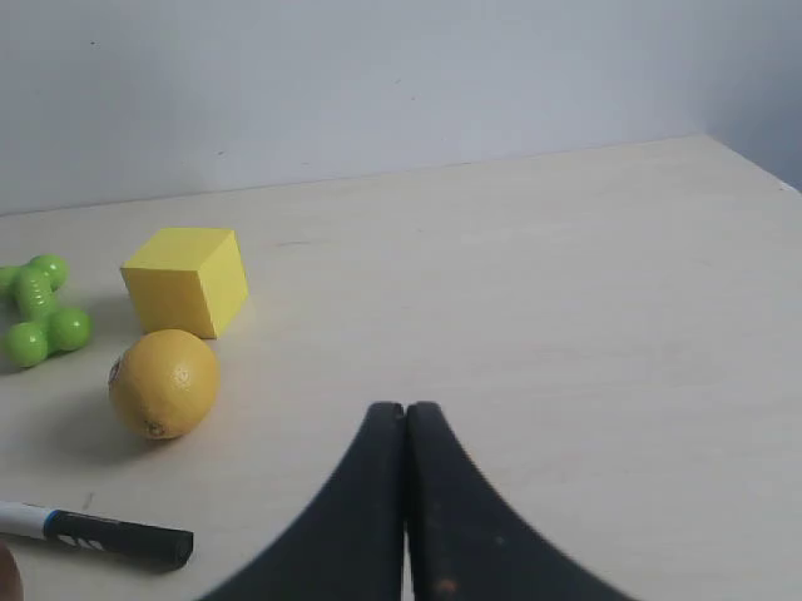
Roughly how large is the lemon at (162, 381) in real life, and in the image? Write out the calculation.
True span ~ 5.7 cm
Opposite edges: (129, 348), (201, 420)
Apparent span = sqrt((201 - 129)**2 + (420 - 348)**2) = 102 px
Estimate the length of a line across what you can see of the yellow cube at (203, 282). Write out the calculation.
True span ~ 8.5 cm
Opposite edges: (125, 282), (247, 282)
Apparent span = 247 - 125 = 122 px
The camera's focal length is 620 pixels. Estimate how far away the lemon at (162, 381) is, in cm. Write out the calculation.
Distance = focal length * true span / apparent span = 620 * 5.7 / 102 = 34.6 cm
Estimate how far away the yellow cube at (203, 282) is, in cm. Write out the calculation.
Distance = focal length * true span / apparent span = 620 * 8.5 / 122 = 43.2 cm
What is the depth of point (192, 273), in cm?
41.9
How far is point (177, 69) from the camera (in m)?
0.598
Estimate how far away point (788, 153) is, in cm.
72.4
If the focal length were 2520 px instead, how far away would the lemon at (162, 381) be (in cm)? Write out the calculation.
Distance = focal length * true span / apparent span = 2520 * 5.7 / 102 = 140.8 cm
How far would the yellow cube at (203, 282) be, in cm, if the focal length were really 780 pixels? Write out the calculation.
Distance = focal length * true span / apparent span = 780 * 8.5 / 122 = 54.3 cm
